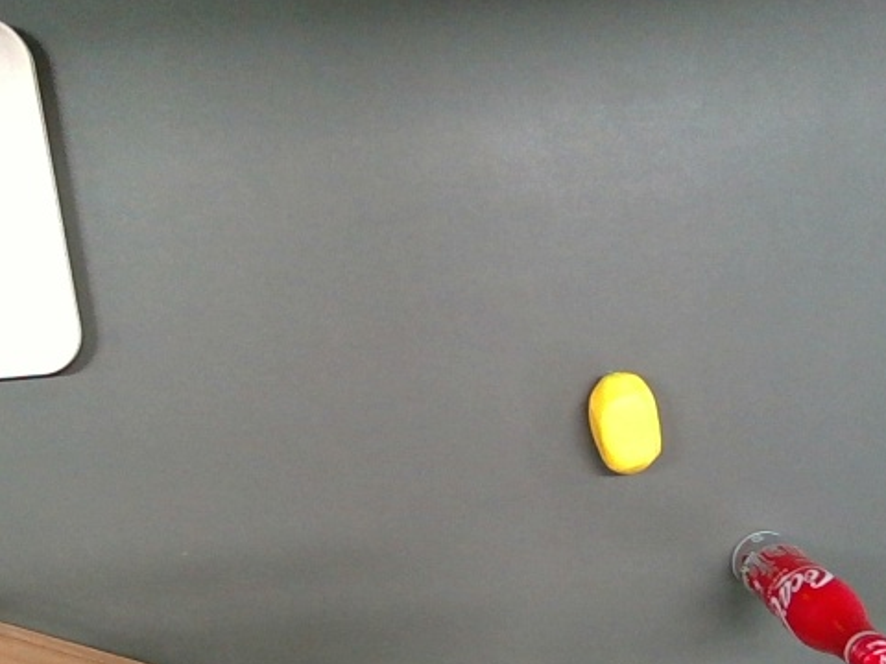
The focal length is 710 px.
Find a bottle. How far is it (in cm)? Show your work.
Pixel: (816, 605)
Edges: (796, 634), (845, 585)
Apparent size = √((845 − 796)² + (634 − 585)²) = 69 px
True size ≈ 4.8 cm
Depth = focal length × true size / apparent size = 710 × 4.8 / 69 = 49.4 cm
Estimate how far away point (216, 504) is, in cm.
59.7
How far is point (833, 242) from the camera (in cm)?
55.9
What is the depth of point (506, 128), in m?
0.544
